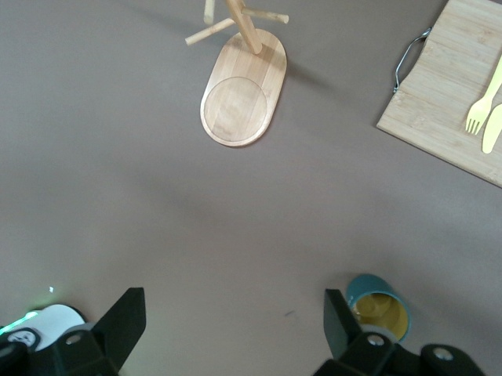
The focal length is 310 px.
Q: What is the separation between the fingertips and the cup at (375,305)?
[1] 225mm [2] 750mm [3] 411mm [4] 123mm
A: 3
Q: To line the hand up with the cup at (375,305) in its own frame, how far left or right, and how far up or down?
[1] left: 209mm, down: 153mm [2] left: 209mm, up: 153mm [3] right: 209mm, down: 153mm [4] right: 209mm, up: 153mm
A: 3
